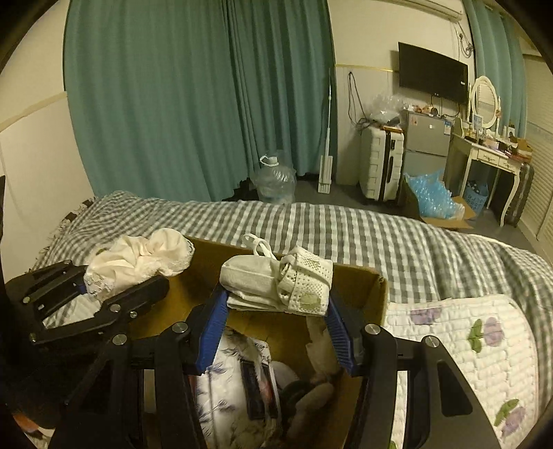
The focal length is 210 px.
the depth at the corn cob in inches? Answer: I don't see any corn cob in this image.
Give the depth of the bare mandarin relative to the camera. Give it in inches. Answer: This photo doesn't show any bare mandarin.
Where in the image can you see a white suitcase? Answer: 380,162
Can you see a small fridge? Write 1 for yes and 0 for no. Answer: 1
